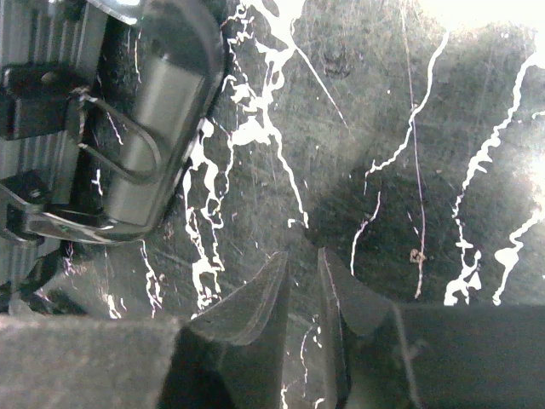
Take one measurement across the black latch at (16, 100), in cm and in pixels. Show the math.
Physical size ≈ 2.9 cm
Edges: (16, 66), (16, 138)
Size in pixels = 138 − 66 = 72 px
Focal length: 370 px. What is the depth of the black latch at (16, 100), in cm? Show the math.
Distance = focal length × physical size / size in pixels = 370 × 2.9 / 72 = 14.9 cm
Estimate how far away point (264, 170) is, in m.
0.164
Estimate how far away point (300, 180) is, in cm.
15.8
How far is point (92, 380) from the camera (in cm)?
3.0
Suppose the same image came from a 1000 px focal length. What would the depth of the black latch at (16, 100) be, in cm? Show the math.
Distance = focal length × physical size / size in pixels = 1000 × 2.9 / 72 = 40.3 cm
